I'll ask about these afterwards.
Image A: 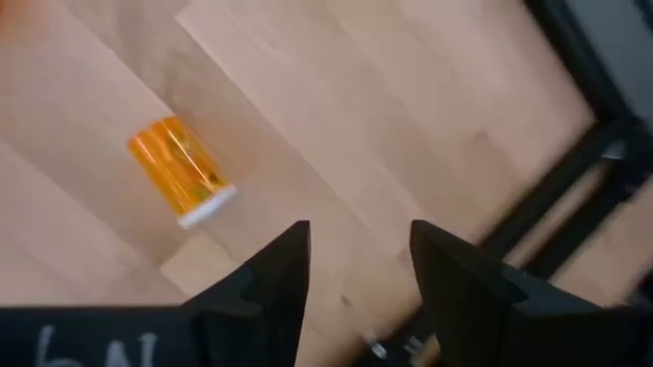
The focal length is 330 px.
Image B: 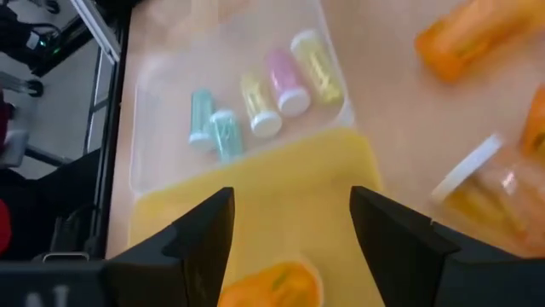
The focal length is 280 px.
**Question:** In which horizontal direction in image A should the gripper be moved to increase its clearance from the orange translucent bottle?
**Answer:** right

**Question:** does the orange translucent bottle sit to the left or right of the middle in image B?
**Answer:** right

